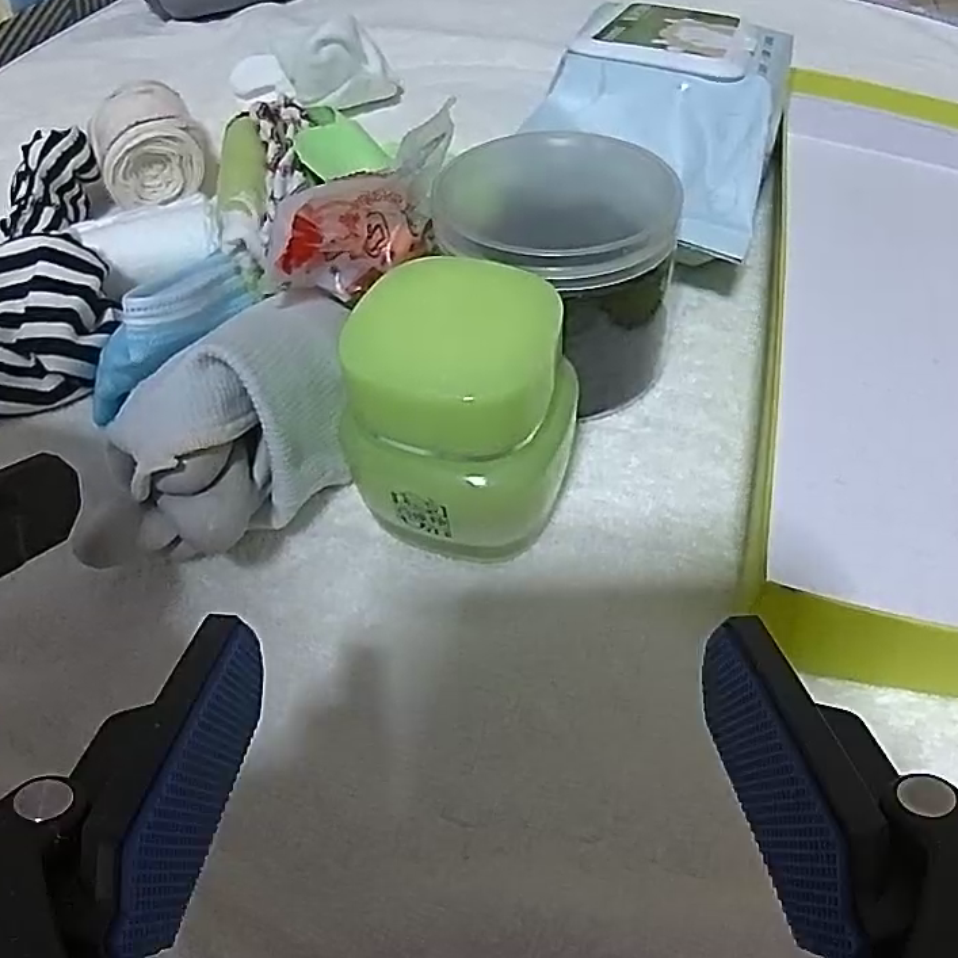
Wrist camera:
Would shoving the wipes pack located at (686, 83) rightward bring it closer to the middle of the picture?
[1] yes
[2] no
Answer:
[2]
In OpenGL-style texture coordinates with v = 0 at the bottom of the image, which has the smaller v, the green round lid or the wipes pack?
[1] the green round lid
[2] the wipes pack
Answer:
[1]
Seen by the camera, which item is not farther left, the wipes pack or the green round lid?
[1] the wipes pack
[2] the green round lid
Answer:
[1]
